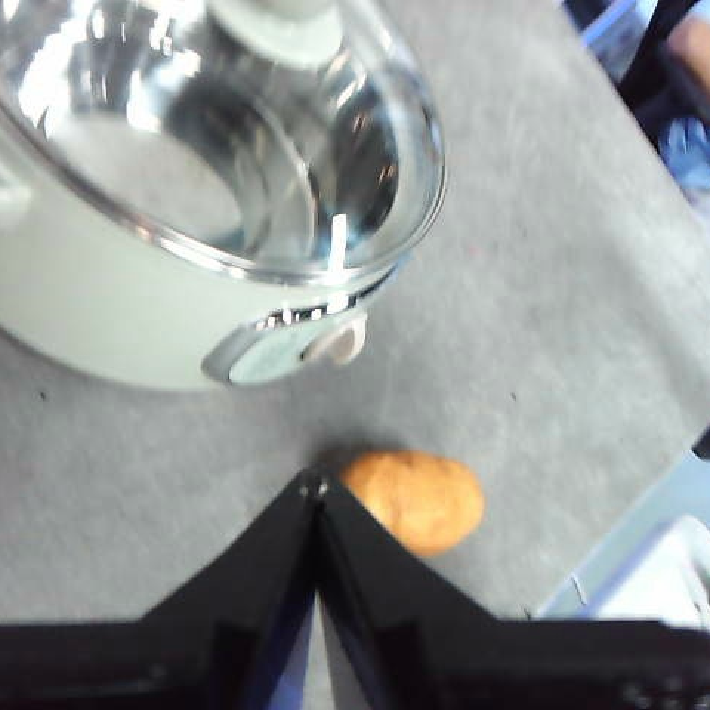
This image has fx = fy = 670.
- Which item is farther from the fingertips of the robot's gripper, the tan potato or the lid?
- The lid.
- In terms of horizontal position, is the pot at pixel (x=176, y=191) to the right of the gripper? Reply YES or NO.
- NO.
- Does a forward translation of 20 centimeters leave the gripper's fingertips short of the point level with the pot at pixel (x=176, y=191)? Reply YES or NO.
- YES.
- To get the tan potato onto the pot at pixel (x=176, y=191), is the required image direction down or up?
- Up.
